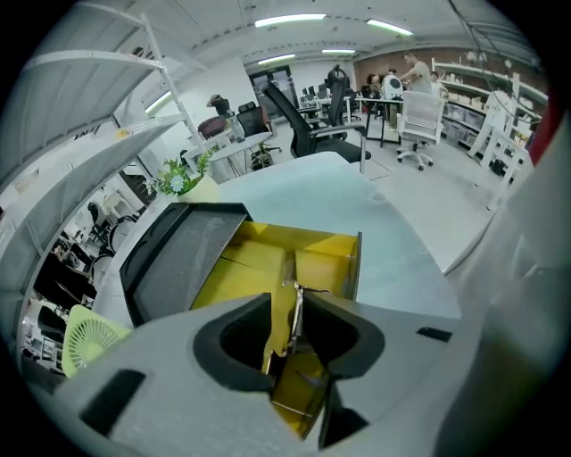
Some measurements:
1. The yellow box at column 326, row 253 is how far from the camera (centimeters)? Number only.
18.3
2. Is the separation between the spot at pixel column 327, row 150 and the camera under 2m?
yes
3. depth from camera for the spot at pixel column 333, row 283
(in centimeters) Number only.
15.7
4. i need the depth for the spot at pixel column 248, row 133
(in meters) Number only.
2.380
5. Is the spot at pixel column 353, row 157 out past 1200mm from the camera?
no
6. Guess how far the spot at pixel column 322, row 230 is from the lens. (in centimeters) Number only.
21.8
